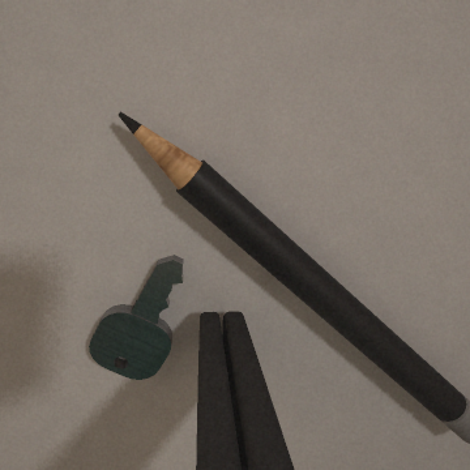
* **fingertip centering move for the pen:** 19 mm to the right and 20 mm up
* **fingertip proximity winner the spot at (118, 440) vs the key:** the key
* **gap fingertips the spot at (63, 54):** 73 mm
